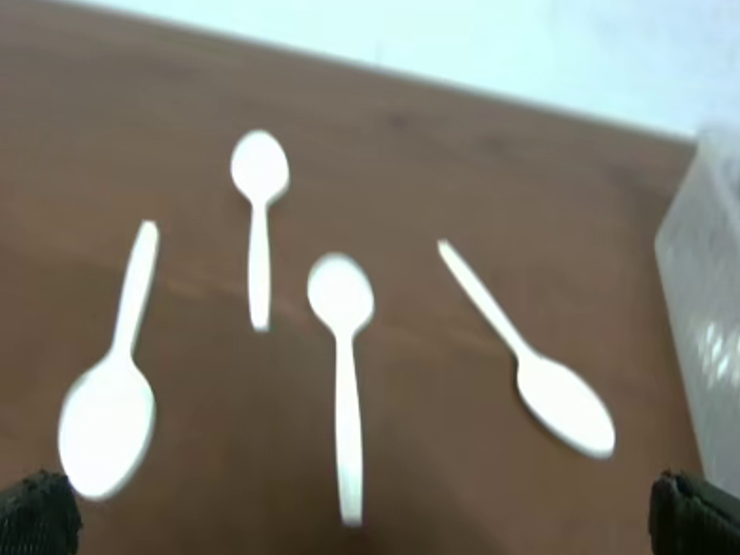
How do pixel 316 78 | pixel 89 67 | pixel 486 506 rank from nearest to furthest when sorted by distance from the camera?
pixel 486 506 → pixel 89 67 → pixel 316 78

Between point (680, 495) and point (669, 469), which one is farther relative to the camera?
point (669, 469)

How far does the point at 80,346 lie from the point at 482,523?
0.20 meters

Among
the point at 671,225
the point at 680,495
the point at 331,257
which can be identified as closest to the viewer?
the point at 680,495

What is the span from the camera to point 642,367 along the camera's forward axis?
1.149 ft

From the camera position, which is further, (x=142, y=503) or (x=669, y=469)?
(x=669, y=469)

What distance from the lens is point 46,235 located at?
34.7 centimetres

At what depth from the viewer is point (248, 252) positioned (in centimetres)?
36.5

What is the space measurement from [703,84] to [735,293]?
1.133 feet

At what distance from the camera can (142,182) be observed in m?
0.40

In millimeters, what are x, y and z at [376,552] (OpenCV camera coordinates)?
(3, 110, 243)

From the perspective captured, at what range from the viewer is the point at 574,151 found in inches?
21.20

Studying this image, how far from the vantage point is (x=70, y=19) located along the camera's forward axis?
56.8cm

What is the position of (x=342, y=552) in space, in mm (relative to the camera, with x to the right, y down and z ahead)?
(-11, 109, 240)

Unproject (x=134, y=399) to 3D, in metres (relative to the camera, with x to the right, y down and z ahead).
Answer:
(-0.106, 0.055, 0.273)

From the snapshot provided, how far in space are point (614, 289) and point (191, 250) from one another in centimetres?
26.7

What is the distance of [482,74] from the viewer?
58.7 cm

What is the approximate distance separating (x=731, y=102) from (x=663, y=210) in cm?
16.9

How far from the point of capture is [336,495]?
0.26 meters

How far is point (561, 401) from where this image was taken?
0.31m

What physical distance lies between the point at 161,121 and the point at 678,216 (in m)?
0.37

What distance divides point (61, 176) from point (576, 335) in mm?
336
